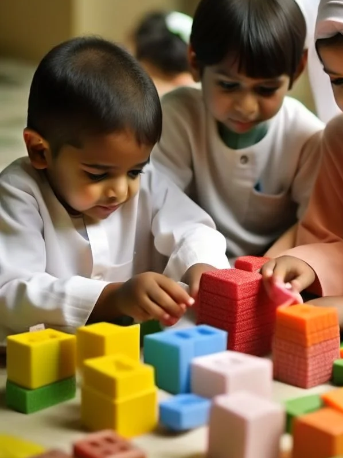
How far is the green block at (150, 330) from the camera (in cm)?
194.6
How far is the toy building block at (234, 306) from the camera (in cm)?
188.7
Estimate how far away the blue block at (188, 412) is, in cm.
172.2
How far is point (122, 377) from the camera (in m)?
1.711
